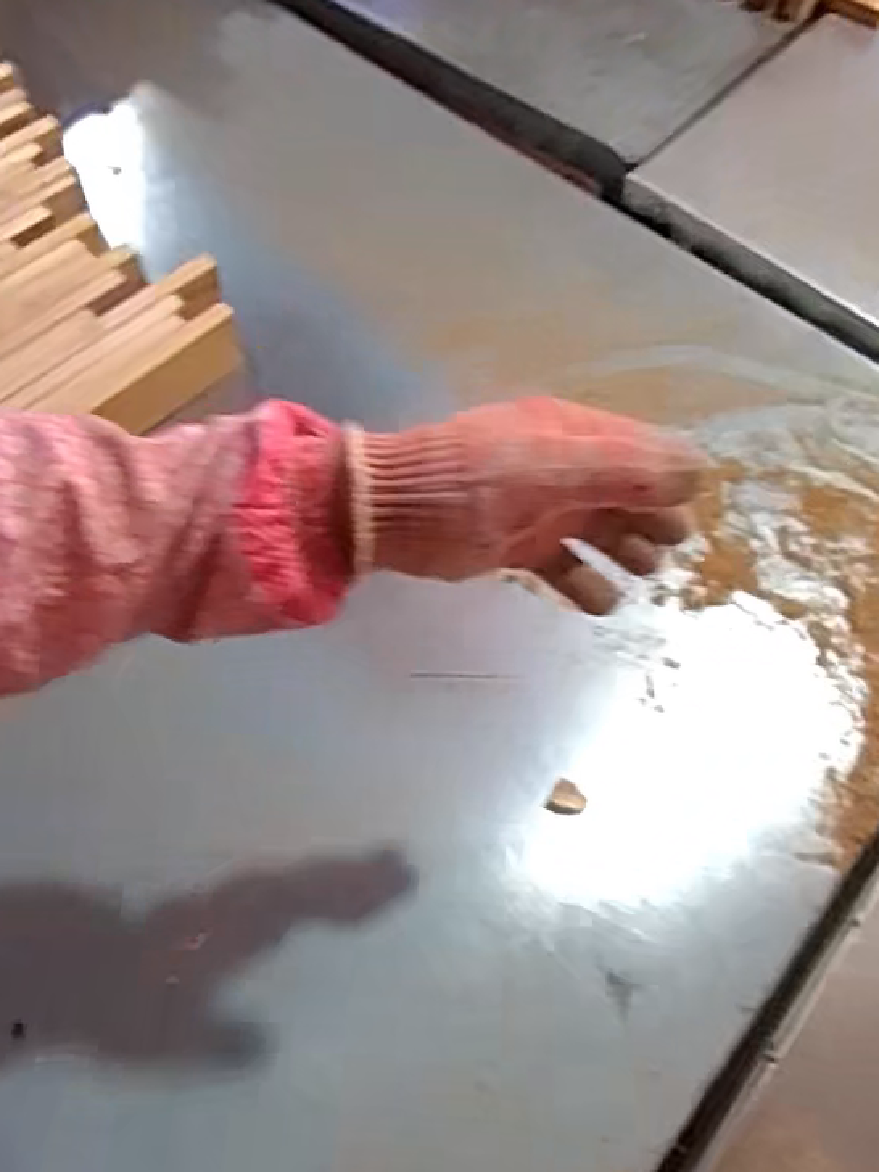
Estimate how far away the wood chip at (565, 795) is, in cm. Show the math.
Opposite edges: (544, 803), (586, 803)
Physical size: about 2.9 cm
Apparent size = 586 - 544 = 42 px
Focal length: about 900 px
Depth = focal length * physical size / apparent size = 900 * 2.9 / 42 = 62.1 cm
